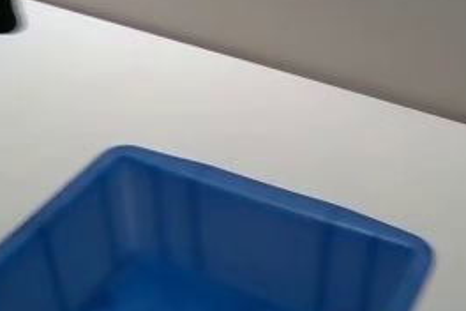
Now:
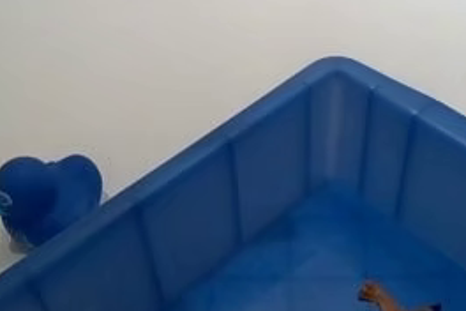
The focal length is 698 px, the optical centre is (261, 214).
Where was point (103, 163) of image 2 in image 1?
out of view
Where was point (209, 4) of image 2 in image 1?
out of view
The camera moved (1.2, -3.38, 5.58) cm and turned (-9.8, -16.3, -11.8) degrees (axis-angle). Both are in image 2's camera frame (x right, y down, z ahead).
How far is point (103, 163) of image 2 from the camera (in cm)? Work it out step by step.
Same point in image 1: out of view, so can't triangulate
Depth by eye ≈ 38.0 cm
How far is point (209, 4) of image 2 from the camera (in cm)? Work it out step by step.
Same point in image 1: out of view, so can't triangulate
Depth by eye ≈ 46.8 cm
